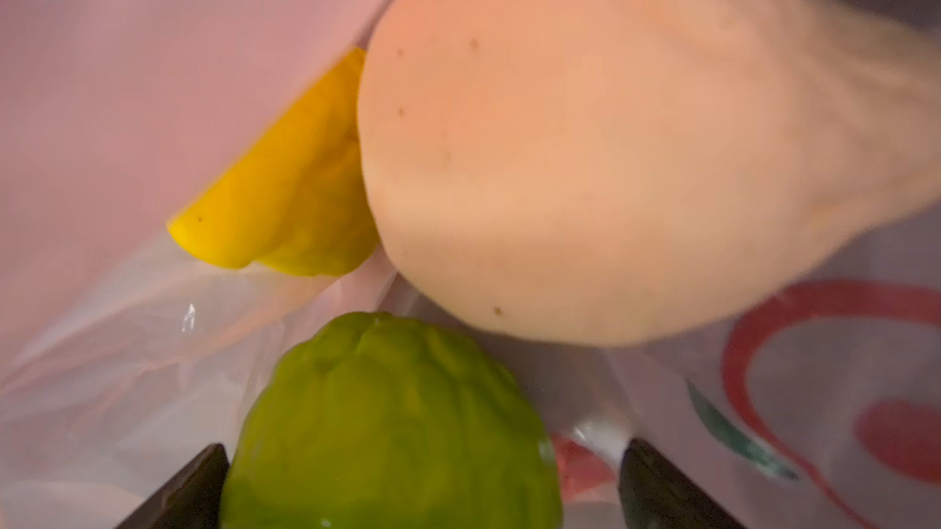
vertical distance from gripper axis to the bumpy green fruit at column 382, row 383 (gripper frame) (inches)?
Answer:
In the gripper frame, the vertical correction needed to align with the bumpy green fruit is 1.0 inches up.
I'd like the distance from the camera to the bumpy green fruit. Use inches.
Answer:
The camera depth at the bumpy green fruit is 3.2 inches.
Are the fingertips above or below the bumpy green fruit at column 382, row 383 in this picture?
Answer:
The fingertips appear below the bumpy green fruit at column 382, row 383 in the picture.
